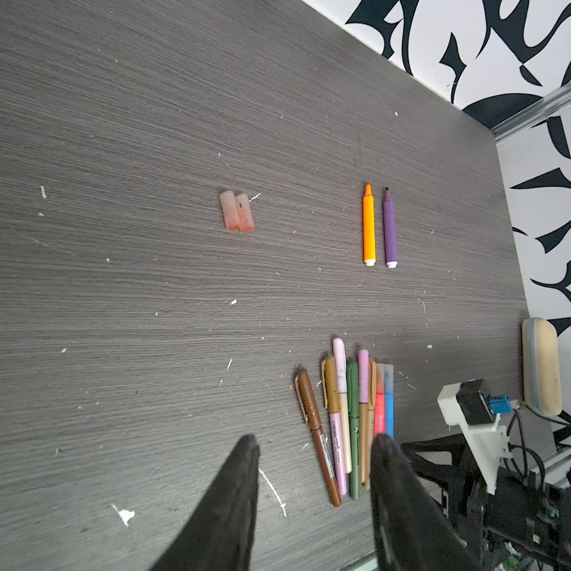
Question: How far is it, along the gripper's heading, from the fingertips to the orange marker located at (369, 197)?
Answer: 15.9 in

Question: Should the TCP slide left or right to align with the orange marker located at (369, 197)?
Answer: Right

